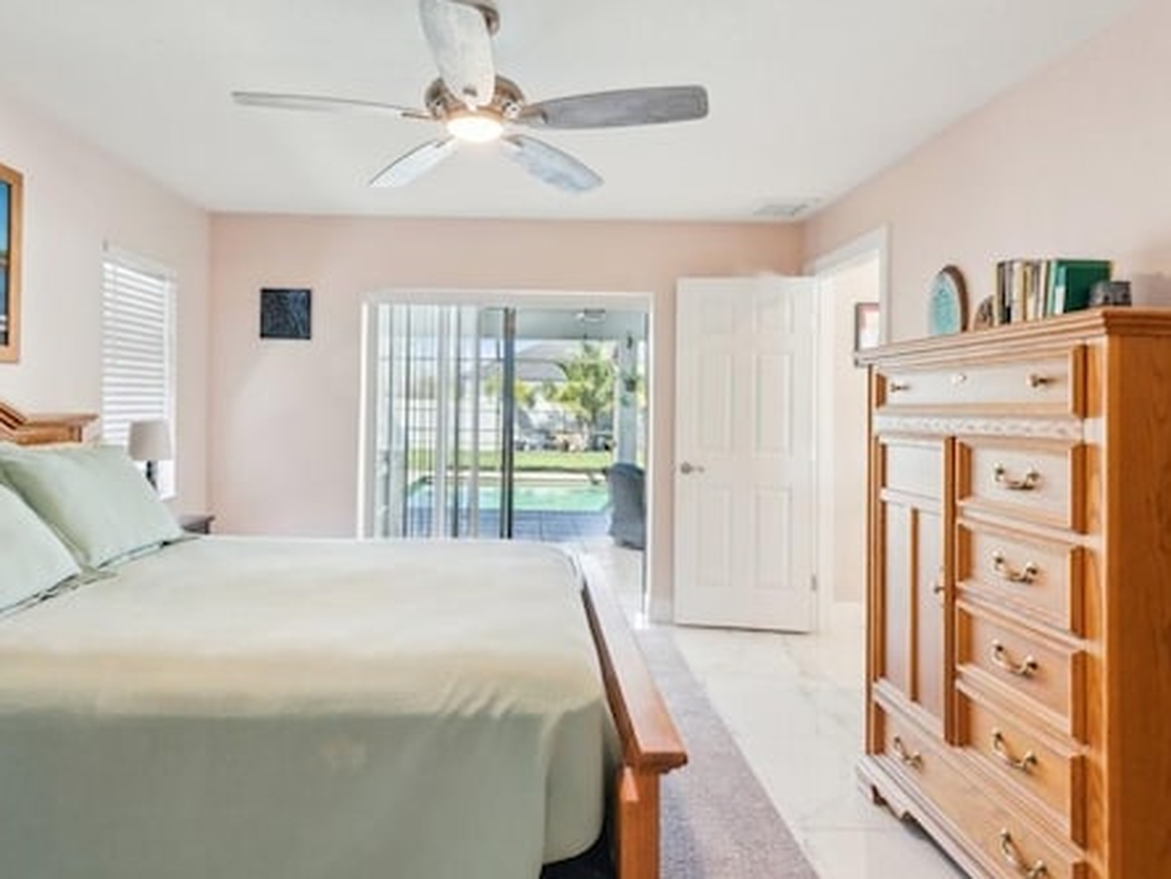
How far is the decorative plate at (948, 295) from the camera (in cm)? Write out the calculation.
Endpoints: (947, 264), (947, 335)
True span ≈ 28.4 cm
Apparent span = 335 − 264 = 71 px
Focal length ≈ 740 px
Depth = focal length × true span / apparent span = 740 × 28.4 / 71 = 296.0 cm
